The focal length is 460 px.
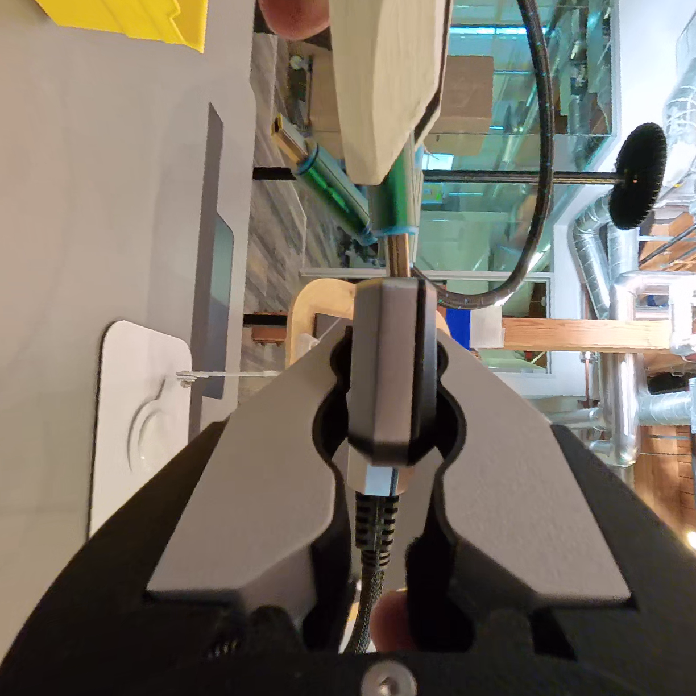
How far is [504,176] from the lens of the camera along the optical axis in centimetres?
188.0

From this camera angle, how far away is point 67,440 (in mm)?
370

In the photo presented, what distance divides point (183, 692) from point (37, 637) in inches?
0.93

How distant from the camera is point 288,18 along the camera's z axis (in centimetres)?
11.6

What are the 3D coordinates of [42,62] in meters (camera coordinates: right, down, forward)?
(-0.208, -0.195, 0.354)

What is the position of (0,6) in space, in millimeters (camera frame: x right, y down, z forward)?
(-213, -209, 322)

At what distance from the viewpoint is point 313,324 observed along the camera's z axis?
44.8cm

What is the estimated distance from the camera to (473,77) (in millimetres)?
3693

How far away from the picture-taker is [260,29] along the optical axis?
1.084 metres

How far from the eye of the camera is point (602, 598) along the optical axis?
5.8 centimetres

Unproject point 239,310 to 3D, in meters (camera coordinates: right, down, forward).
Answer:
(-0.167, -0.054, 0.758)

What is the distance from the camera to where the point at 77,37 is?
1.282 ft

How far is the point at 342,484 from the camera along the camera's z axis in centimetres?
7.9
